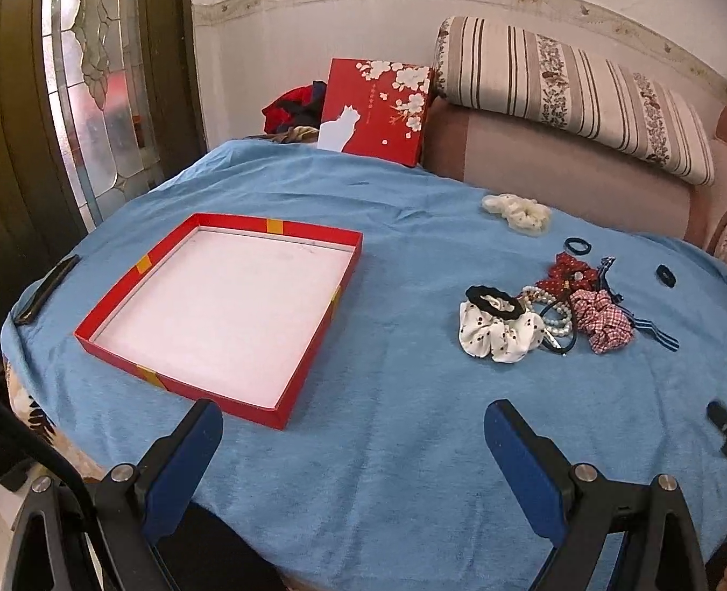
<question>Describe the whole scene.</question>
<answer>A shallow open box with red sides and a white inside sits on the left of a blue cloth, and a group of scrunchies and hair ties lies on the right. Behind them are a red panel with white flowers and a white cat shape, a striped rolled cushion and a patterned glass window. Dark gripper jaws reach in from the bottom of the view.</answer>
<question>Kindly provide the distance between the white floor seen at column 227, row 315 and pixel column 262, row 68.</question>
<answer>1039 millimeters</answer>
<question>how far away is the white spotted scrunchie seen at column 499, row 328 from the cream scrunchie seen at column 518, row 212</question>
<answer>303 millimeters</answer>
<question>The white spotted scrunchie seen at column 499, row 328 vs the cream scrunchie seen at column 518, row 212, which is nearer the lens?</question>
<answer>The white spotted scrunchie</answer>
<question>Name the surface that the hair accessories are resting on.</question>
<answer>A blue cloth</answer>
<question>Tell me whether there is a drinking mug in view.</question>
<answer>No, there isn't one.</answer>
